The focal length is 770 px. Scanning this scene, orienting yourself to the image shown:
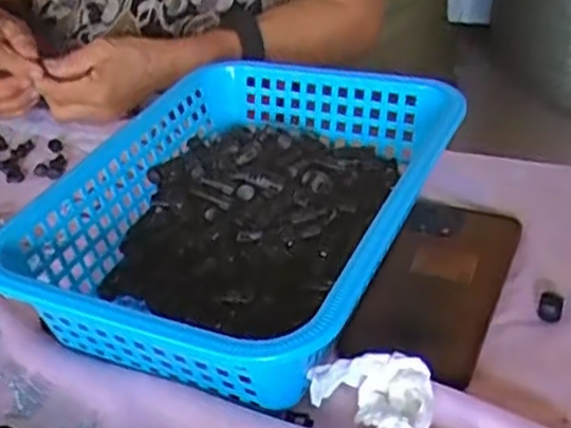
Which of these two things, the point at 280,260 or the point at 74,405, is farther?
the point at 280,260

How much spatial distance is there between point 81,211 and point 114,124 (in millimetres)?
238

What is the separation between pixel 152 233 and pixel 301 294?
11.8cm

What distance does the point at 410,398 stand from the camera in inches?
16.07

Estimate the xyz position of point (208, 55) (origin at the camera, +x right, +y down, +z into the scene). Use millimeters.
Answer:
(-77, -158, 764)

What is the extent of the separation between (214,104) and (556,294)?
29.6 centimetres

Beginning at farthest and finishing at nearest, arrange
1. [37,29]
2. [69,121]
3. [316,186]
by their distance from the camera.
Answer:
[37,29]
[69,121]
[316,186]

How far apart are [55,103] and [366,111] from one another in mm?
305

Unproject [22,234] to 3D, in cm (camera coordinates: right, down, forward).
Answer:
(-16.0, 1.2, 45.8)

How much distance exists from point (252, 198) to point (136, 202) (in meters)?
0.087

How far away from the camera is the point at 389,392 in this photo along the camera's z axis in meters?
0.412

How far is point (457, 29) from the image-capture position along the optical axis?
2171mm

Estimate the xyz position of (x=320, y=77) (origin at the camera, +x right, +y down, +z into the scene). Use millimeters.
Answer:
(27, -105, 595)

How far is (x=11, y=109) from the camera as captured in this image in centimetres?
71.9

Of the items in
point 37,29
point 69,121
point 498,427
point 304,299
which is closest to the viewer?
point 498,427

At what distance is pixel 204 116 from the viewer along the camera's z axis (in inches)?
24.16

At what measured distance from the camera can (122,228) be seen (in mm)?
535

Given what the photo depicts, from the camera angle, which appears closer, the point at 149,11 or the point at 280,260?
the point at 280,260

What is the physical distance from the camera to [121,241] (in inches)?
20.95

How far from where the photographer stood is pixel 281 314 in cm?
47.3

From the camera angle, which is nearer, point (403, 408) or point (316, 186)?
point (403, 408)

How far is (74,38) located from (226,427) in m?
0.547

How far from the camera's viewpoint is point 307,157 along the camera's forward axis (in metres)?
0.560
